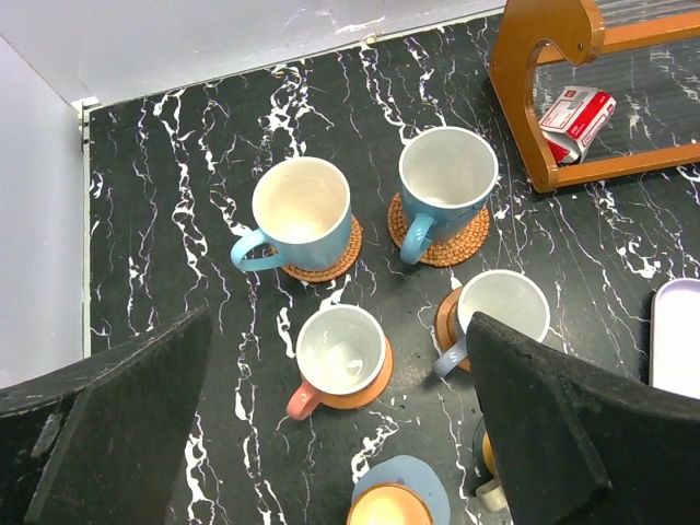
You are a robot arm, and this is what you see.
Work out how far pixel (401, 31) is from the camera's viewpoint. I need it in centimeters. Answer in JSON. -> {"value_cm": 57}
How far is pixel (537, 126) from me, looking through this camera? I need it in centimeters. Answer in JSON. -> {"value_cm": 45}
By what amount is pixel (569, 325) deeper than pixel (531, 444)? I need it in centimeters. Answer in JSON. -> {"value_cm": 31}
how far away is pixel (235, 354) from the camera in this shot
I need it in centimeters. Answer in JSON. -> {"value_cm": 43}
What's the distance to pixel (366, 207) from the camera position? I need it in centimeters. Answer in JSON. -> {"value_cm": 48}
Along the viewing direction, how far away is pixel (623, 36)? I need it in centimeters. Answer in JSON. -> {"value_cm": 33}
